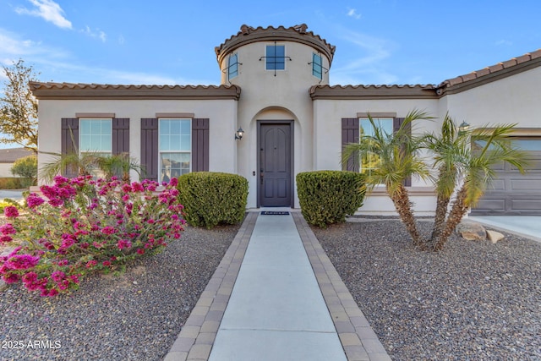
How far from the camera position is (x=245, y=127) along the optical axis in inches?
299

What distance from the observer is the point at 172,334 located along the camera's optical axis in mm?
2119

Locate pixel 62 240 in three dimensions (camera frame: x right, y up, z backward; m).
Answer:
(-2.16, -0.62, -2.55)

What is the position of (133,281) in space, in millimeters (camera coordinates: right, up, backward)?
(-1555, -1148, -2783)

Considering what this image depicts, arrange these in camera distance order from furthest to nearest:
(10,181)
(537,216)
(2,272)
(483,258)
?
1. (10,181)
2. (537,216)
3. (483,258)
4. (2,272)

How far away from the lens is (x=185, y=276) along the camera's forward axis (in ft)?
10.3

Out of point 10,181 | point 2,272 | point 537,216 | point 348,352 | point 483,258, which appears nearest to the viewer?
point 348,352

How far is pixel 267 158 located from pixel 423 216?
4.86 m

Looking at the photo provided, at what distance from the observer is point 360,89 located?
6992 millimetres

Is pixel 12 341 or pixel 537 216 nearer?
pixel 12 341

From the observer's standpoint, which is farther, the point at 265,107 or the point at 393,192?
the point at 265,107

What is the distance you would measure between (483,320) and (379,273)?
111 centimetres

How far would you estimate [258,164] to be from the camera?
774 cm

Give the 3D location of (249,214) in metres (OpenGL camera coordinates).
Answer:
(-0.59, -0.96, -7.00)

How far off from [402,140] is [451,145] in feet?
2.13

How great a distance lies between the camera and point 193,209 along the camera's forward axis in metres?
5.09

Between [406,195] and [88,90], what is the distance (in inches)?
328

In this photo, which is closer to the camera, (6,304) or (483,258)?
(6,304)

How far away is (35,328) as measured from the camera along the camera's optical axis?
2.10 m

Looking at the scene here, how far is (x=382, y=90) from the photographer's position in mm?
7008

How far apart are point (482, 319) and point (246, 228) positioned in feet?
13.4

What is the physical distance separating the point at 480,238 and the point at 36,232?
254 inches

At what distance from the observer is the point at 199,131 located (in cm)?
708
